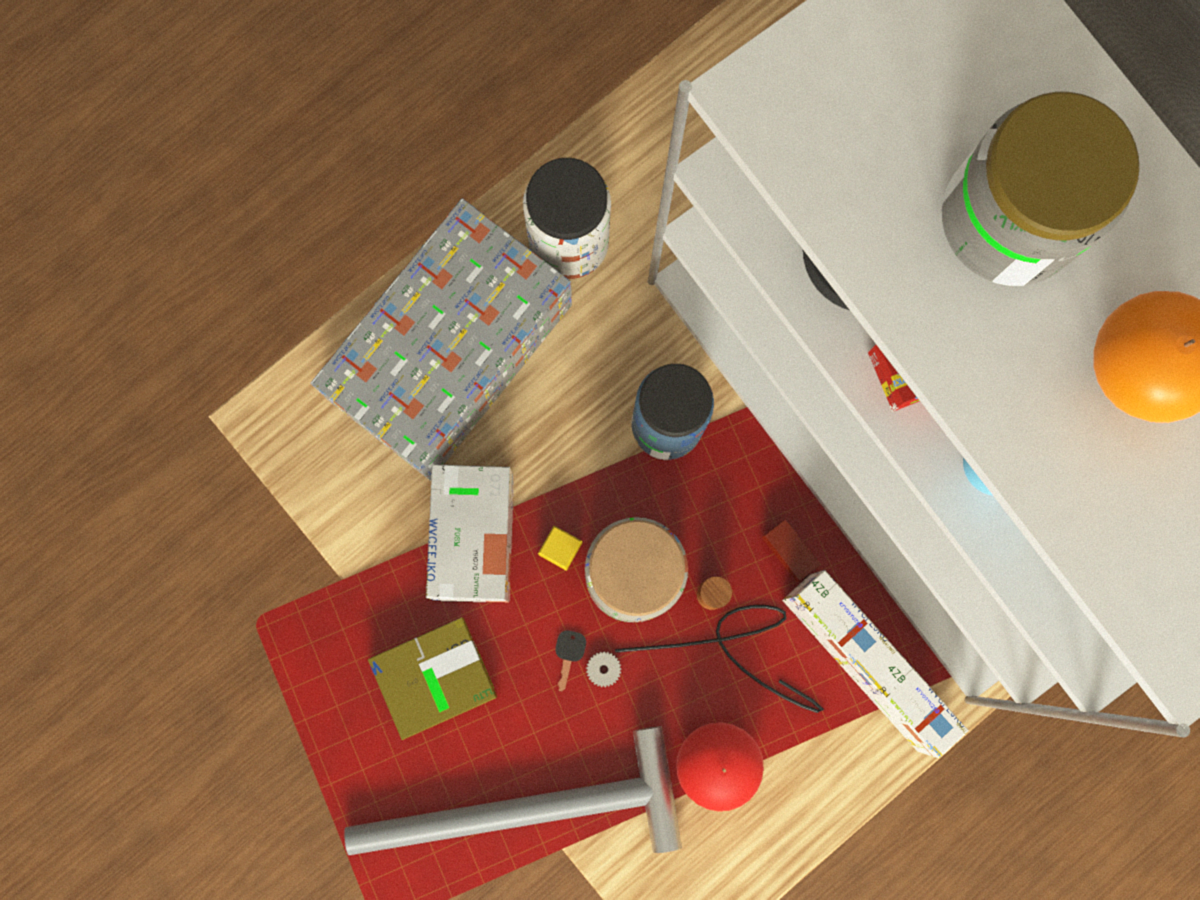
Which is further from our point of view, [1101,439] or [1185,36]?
[1185,36]

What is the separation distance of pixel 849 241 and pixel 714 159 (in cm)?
20.9

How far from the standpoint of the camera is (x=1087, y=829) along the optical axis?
219.2cm

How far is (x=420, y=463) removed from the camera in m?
1.342

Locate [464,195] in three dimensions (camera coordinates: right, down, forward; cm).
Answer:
(-20.5, -38.5, 230.5)

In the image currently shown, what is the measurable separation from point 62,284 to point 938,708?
153.3cm

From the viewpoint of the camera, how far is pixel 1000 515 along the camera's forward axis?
1088mm

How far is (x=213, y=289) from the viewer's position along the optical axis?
228.3 cm

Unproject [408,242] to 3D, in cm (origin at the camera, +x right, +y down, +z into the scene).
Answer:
(-28.9, -31.3, 229.5)

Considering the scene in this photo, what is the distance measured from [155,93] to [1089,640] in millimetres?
1748

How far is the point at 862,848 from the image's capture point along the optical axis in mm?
2186

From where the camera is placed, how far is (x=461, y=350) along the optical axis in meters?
1.355

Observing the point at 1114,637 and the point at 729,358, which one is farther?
the point at 729,358

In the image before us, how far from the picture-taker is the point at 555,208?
1319 mm

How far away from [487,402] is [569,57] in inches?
42.37

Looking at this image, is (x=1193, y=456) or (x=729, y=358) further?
(x=729, y=358)

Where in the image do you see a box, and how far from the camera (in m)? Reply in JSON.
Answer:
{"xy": [445, 338], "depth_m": 1.356}

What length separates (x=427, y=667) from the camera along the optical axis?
138.8 cm
